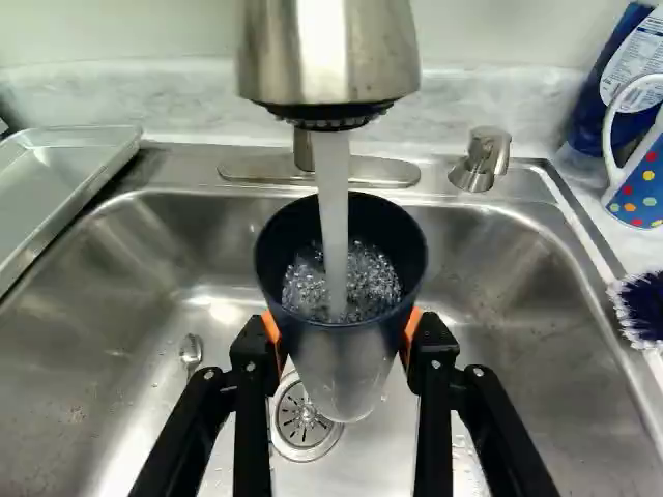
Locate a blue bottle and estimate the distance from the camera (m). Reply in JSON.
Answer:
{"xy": [610, 83], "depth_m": 0.247}

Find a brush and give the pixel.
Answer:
(640,307)

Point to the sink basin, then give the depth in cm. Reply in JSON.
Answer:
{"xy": [103, 343], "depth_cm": 30.3}

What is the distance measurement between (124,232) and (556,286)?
0.506 m

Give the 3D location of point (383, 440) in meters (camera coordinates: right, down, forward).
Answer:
(0.056, 0.242, 0.328)

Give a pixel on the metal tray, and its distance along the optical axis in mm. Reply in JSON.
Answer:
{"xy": [64, 171], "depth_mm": 324}

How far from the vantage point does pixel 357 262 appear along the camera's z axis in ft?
0.445

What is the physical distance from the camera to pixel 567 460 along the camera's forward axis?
0.205 m

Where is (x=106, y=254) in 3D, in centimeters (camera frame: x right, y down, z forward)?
(-29.3, -0.6, 30.2)

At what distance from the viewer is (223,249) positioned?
373 millimetres

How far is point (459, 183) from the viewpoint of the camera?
11.73 inches

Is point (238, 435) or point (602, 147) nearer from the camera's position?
point (238, 435)

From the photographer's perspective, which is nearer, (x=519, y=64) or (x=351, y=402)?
(x=351, y=402)

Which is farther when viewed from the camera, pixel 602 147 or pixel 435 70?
pixel 435 70

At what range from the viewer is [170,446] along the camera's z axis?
8.8 cm

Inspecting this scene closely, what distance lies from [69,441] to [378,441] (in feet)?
1.212

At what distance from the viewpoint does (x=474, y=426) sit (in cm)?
11.1

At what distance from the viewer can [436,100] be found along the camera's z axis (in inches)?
12.35

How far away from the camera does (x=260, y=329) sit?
0.132 meters

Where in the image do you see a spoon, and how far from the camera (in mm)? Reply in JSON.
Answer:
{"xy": [192, 351], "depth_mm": 382}

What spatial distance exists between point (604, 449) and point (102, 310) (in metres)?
0.525

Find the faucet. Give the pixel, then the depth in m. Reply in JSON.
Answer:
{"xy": [326, 52], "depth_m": 0.056}

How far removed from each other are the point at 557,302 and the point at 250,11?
12.57 inches
